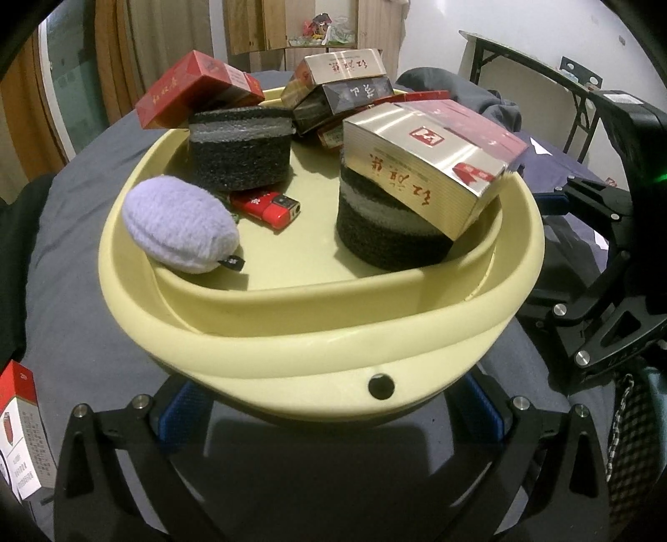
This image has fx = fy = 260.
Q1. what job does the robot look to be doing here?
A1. Gripping and handling a container loaded with small items over a bed-like surface.

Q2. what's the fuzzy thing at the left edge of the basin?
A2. a pale lavender oval plush or sponge with a small black tag

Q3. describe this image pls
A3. A yellow plastic basin holding small boxes, black and grey round foam pieces, a red lighter-like item and a fuzzy lavender oval sits above grey fabric, with black gripper hardware around it and a room with curtains and a folding table behind.

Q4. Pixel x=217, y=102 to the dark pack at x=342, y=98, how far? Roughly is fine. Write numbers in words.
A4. Seventy-five millimetres

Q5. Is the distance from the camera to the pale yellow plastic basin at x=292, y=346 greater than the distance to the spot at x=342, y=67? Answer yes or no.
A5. No

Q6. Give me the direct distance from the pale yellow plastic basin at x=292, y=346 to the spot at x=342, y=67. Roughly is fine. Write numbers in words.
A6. One hundred fifty-seven millimetres

